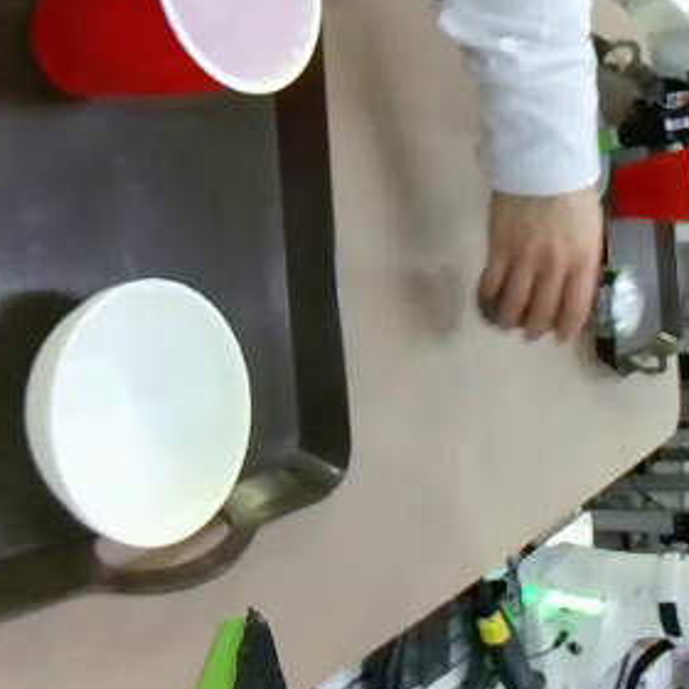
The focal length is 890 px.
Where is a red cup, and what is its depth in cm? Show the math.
Pixel: (673, 188)
Edge pixels: (665, 153), (665, 220)
Apparent size = 220 - 153 = 67 px
Actual size ≈ 8.2 cm
Distance = focal length × actual size / apparent size = 890 × 8.2 / 67 = 108.9 cm
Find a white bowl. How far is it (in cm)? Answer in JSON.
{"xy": [139, 390], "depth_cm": 37.3}
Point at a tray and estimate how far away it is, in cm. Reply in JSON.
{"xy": [28, 198], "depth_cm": 38.0}
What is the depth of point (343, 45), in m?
0.630
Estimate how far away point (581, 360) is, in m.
1.039
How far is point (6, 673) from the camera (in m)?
0.343
